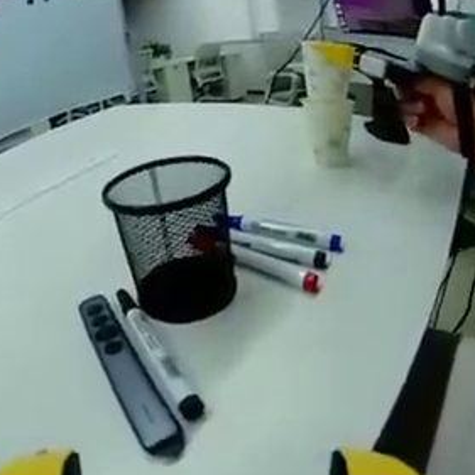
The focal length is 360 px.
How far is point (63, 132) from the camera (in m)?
0.986
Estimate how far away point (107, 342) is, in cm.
24.0
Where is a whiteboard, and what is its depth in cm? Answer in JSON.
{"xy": [49, 41], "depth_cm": 108.0}
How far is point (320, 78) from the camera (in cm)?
38.1
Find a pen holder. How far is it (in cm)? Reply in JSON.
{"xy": [166, 227], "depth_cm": 21.4}
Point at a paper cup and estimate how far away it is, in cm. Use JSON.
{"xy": [328, 117], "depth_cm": 41.3}
